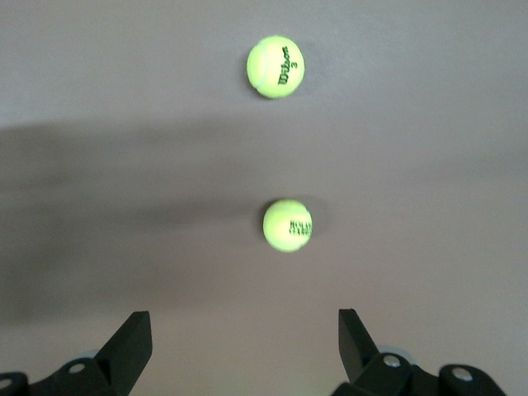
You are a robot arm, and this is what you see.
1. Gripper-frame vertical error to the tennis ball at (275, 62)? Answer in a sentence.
The gripper's vertical error to the tennis ball at (275, 62), expressed in its own frame, is 7.4in up.
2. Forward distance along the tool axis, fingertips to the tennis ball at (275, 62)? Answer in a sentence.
The tennis ball at (275, 62) lies ahead of the gripper tips, along the gripper axis, by 8.4in.
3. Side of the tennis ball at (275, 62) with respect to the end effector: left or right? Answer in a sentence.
Compared with the jaws, the tennis ball at (275, 62) is off to the right.
